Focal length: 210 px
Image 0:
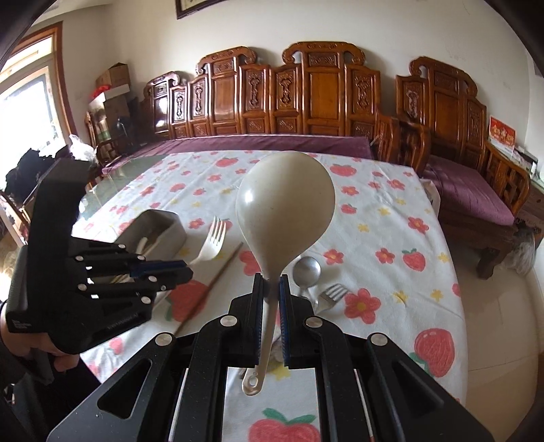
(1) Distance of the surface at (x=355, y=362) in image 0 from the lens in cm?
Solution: 6.2 centimeters
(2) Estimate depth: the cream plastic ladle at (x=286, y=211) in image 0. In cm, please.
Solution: 9.3 centimeters
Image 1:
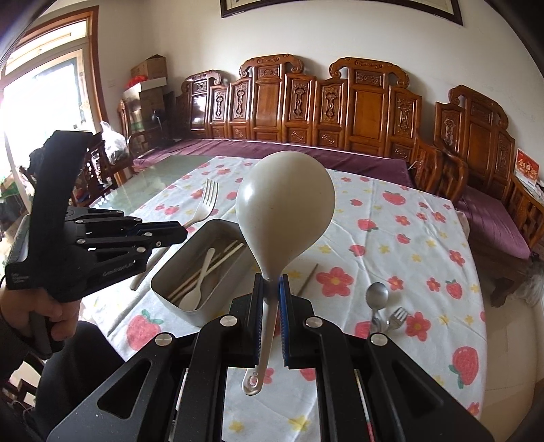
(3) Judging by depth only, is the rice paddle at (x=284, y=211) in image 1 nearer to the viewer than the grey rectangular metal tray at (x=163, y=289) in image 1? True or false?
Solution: True
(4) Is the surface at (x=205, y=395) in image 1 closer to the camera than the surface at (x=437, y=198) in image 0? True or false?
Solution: True
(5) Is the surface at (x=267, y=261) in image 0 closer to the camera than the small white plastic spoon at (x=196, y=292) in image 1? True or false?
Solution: True
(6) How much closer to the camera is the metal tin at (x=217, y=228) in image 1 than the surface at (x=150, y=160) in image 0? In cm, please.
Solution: 42.0 centimeters
